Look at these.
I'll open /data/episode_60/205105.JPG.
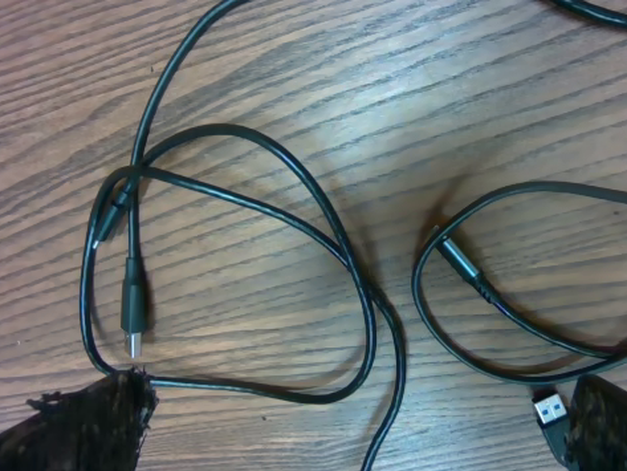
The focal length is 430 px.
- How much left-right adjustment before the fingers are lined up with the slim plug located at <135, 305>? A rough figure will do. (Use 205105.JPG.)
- It's 11 cm to the left.
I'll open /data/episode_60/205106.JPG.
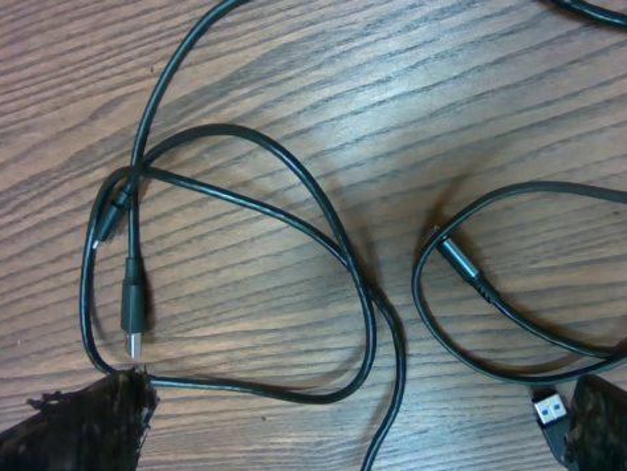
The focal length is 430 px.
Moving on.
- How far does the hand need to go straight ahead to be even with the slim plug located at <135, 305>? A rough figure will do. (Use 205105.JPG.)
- Something like 10 cm.
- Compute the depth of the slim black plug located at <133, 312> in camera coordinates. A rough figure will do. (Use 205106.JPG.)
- 21 cm or so.
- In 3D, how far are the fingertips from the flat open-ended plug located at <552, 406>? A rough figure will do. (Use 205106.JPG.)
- Something like 14 cm.
